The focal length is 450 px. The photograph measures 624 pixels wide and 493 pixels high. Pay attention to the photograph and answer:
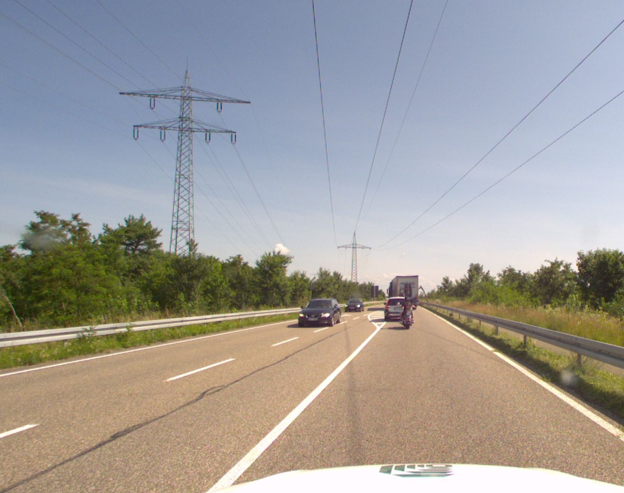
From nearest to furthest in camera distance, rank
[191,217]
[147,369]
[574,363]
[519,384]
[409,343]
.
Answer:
[519,384] → [574,363] → [147,369] → [409,343] → [191,217]

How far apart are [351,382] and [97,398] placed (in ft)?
12.8

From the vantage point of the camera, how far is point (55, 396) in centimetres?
798

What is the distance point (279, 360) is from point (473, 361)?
4638mm

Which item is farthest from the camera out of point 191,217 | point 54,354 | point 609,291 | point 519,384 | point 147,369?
point 191,217

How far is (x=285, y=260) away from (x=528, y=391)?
40603 mm

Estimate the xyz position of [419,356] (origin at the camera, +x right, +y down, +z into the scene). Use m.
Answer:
(2.75, 2.73, 10.88)

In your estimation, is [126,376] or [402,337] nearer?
[126,376]

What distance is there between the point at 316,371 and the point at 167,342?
9.10 meters

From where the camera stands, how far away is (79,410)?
673cm

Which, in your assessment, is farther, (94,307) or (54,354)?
(94,307)

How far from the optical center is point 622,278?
28285 mm

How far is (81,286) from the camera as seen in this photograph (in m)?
24.2

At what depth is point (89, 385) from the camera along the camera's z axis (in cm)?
881

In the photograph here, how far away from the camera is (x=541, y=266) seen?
167 ft

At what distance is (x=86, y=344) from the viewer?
13991mm

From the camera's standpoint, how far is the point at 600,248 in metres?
32.1

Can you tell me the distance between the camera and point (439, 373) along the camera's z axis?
7.99 meters

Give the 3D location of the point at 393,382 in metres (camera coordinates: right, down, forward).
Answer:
(1.42, 2.32, 7.44)

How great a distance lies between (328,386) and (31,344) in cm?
866

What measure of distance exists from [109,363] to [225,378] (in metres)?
4.27

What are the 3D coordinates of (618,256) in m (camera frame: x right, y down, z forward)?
(22.60, 0.55, 29.17)

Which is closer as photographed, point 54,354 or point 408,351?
point 408,351
